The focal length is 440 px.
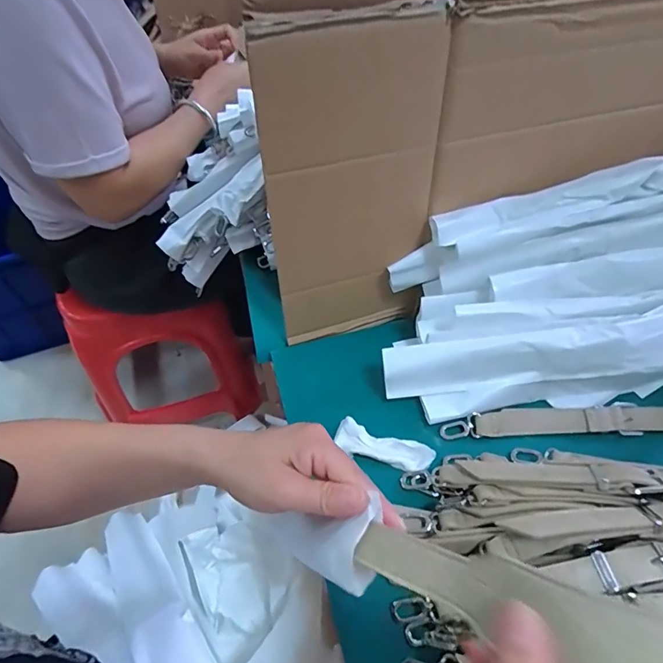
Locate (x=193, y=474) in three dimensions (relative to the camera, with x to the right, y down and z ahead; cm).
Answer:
(-9.7, 10.0, 30.8)

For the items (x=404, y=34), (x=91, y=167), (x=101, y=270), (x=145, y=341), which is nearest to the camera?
(x=404, y=34)

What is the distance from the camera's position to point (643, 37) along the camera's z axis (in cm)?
40.4

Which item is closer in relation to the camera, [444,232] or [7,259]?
[444,232]

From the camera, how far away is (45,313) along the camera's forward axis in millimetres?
1317

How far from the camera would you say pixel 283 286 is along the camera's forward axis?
1.530ft

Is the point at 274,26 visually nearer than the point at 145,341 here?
Yes

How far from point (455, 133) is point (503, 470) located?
315 mm

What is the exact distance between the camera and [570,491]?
1.229 ft

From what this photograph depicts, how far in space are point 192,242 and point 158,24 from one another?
0.75 metres

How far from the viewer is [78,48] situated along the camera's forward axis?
0.68 meters

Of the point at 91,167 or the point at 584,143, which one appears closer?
the point at 584,143

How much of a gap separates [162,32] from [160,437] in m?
1.10

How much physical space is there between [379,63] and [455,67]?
7.0 cm

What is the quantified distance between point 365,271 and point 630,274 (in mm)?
270

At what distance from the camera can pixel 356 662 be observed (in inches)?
15.08

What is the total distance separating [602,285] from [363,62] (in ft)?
1.05

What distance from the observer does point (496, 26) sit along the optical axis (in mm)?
358

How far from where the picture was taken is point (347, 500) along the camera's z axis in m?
0.27

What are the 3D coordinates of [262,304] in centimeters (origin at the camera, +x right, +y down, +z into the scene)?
(-8.5, -3.3, 54.3)

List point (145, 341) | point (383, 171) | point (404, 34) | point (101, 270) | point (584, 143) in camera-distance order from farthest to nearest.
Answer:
point (145, 341) > point (101, 270) > point (584, 143) > point (383, 171) > point (404, 34)

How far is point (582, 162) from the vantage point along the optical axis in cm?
50.6

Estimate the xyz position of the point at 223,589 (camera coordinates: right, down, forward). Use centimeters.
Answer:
(-11.0, 26.5, 45.3)
